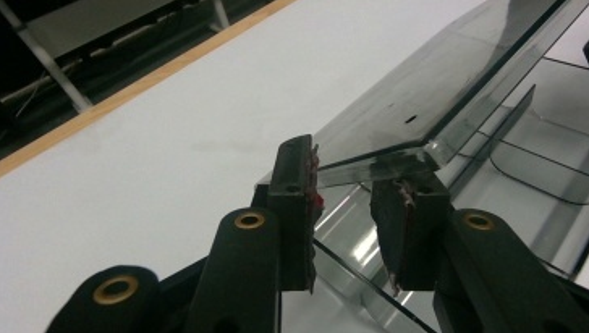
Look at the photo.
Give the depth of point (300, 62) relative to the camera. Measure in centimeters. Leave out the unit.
34.2

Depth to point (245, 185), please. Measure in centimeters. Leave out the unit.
24.9

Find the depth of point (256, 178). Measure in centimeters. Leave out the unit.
25.0

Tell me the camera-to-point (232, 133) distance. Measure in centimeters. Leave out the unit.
29.0

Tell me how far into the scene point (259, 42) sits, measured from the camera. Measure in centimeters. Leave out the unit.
38.4

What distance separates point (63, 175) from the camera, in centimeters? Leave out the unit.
29.7

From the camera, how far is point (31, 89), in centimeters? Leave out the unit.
175.3

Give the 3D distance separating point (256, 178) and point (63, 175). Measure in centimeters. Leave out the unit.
17.0

